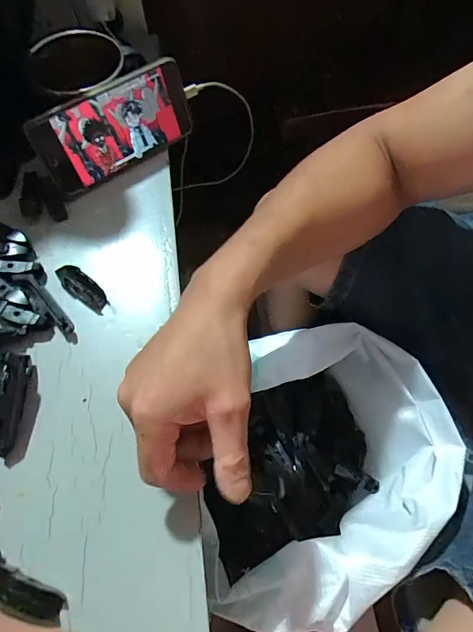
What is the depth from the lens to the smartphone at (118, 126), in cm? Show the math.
Opposite edges: (36, 155), (182, 82)
True size parallel to the image plane ~ 16.1 cm
Size in the image = sqrt((182 - 36)**2 + (155 - 82)**2) = 163 px
Focal length ~ 400 px
Distance from the camera = focal length * true size / size in the image = 400 * 16.1 / 163 = 39.5 cm
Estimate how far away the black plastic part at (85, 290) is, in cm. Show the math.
Opposite edges: (59, 268), (104, 307)
True size parallel to the image plane ~ 5.4 cm
Size in the image = sqrt((104 - 59)**2 + (307 - 268)**2) = 60 px
Distance from the camera = focal length * true size / size in the image = 400 * 5.4 / 60 = 36.0 cm
